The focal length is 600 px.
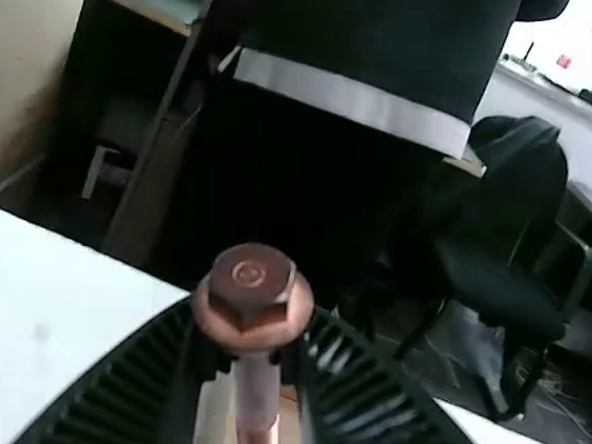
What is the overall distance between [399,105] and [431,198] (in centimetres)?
112.0

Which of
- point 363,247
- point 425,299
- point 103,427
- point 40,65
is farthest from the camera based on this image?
point 425,299

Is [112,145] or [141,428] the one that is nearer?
[141,428]

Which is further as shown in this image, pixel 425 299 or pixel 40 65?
pixel 425 299

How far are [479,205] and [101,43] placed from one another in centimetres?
121.5

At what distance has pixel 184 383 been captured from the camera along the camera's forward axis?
0.339 ft

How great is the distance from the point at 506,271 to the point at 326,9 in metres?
1.308

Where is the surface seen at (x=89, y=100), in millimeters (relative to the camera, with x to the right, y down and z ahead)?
(-586, -346, 1683)

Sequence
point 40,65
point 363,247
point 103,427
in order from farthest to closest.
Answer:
1. point 40,65
2. point 363,247
3. point 103,427

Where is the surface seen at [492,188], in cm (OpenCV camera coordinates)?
(61.0, -10.6, 188.1)

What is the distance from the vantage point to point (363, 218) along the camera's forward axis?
3.099 ft

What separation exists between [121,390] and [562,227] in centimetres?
208.3

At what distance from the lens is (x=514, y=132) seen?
193.1 centimetres

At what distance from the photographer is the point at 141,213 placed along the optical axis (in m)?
1.236

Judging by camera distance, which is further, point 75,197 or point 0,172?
point 75,197

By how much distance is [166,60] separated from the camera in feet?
5.756

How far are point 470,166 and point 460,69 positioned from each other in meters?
0.792

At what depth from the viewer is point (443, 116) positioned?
2.646 feet

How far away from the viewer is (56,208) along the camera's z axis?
172.1 cm

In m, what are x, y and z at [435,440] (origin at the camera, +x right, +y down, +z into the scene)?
(0.019, 0.030, 0.084)

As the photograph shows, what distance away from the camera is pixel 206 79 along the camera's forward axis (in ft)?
3.635

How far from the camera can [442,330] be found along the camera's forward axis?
2.098 meters

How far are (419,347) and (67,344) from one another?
5.568 ft
